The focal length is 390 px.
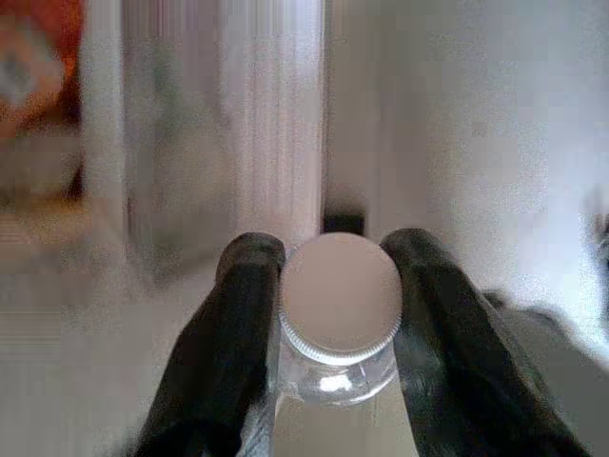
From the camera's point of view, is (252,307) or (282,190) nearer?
(252,307)

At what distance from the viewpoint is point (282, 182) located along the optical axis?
51.0 centimetres

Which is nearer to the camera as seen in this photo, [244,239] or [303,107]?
[244,239]

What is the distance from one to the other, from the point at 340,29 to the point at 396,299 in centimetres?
61.1

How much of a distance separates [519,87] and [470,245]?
250 millimetres

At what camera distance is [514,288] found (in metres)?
0.620

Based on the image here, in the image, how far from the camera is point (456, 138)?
1.985 ft

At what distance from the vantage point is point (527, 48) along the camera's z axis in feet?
1.867

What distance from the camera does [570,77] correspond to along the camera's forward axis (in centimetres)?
56.5

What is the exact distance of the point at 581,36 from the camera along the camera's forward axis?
55.5cm

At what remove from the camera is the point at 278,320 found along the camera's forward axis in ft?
0.259

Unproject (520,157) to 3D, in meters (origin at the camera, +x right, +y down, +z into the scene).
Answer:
(0.327, -0.108, 0.594)

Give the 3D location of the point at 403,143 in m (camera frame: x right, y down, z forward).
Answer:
(0.152, -0.135, 0.618)

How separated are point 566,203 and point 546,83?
183 mm

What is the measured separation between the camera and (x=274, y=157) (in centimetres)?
51.0

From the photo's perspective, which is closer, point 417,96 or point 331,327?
point 331,327

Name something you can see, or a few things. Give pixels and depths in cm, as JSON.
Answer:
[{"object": "pale screw cap", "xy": [340, 301], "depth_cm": 8.3}]
